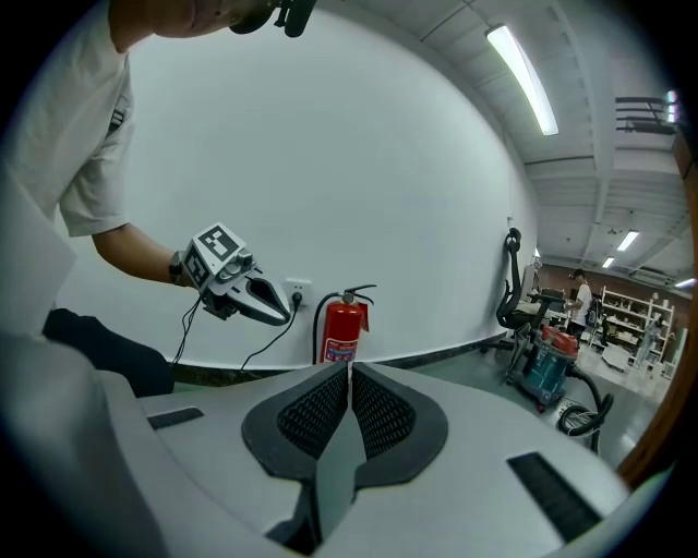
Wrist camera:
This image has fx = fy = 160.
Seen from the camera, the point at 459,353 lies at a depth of 113.8 centimeters.
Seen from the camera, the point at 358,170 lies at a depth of 57.1 centimeters.
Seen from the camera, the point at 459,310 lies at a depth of 100.8 centimeters.
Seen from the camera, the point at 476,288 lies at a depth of 106.1 centimeters.
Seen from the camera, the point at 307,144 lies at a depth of 48.1 centimeters.
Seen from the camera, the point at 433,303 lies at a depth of 87.2 centimeters.
